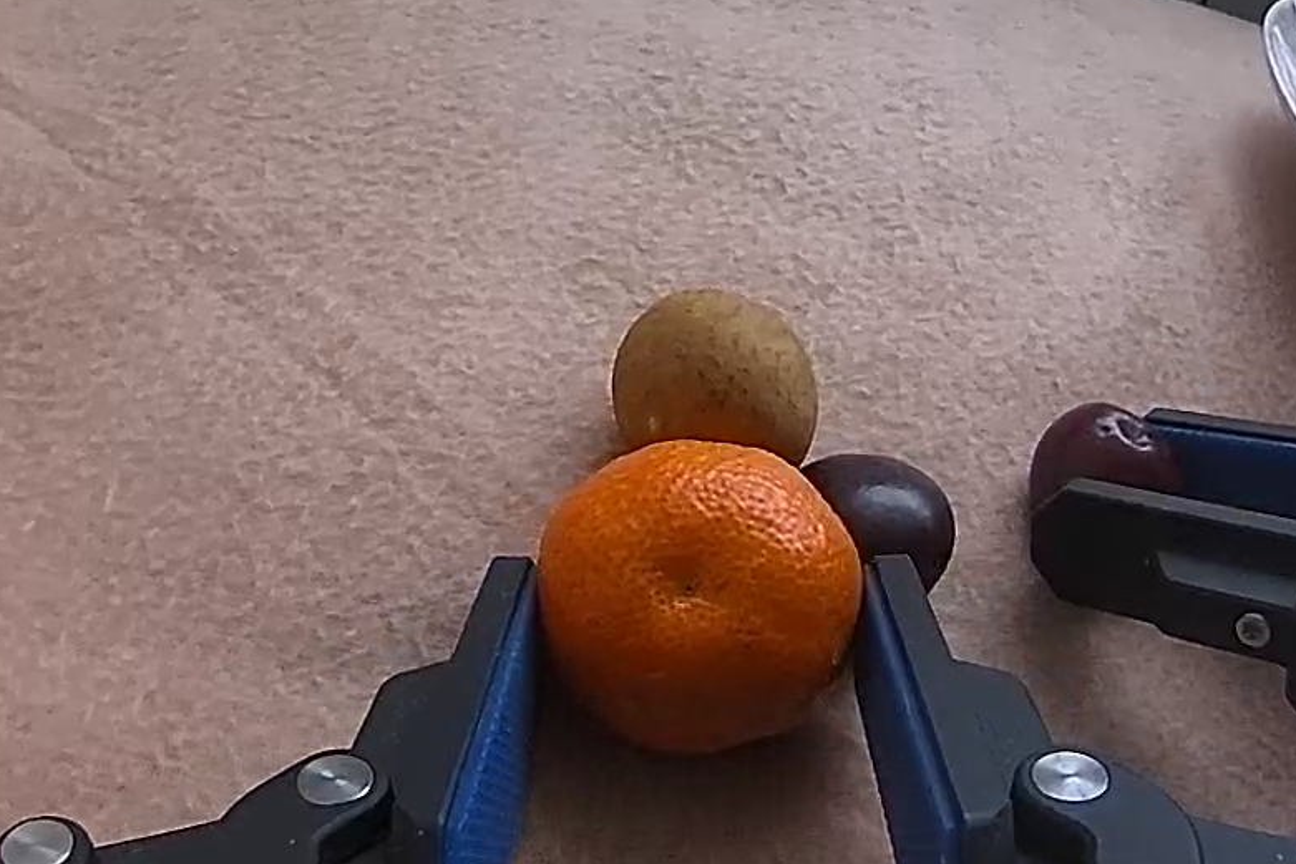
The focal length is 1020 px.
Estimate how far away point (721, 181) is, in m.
0.19
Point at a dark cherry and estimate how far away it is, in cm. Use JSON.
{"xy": [891, 511], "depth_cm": 12.9}
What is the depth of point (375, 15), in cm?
19.9
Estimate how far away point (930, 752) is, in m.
0.08
